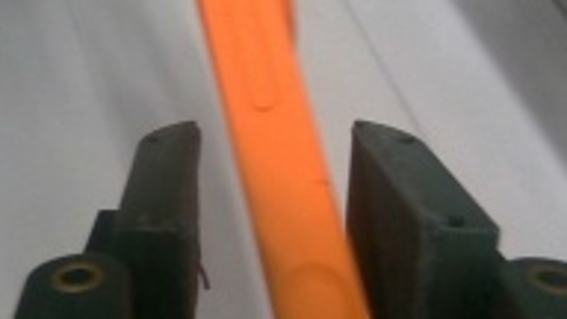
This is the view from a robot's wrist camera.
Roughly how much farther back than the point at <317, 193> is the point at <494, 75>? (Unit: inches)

5.1

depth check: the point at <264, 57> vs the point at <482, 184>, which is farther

point at <482, 184>

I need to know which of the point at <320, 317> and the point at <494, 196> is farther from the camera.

point at <494, 196>

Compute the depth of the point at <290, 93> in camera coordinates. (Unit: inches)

3.6

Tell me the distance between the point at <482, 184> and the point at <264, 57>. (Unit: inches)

5.0

